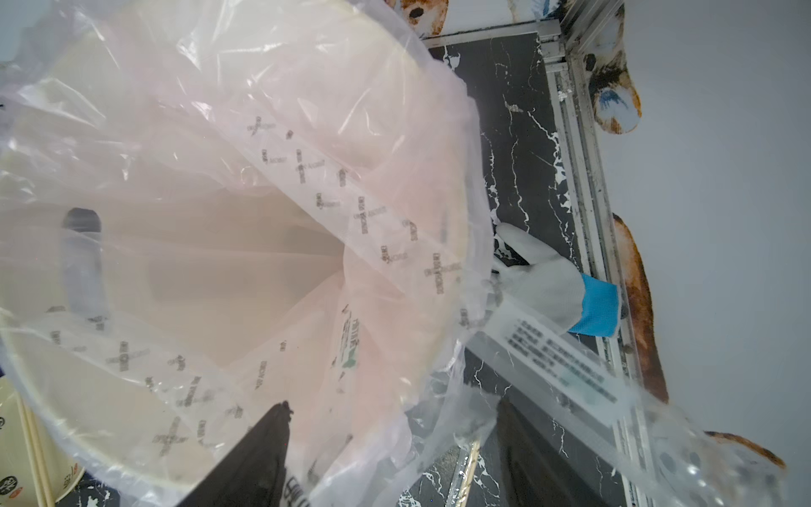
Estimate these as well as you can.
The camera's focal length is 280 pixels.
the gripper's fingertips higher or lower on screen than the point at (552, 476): higher
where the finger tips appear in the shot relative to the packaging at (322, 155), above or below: below
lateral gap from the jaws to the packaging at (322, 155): 34 millimetres left
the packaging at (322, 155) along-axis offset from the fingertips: 73 millimetres
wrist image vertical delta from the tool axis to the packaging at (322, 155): 69 millimetres up
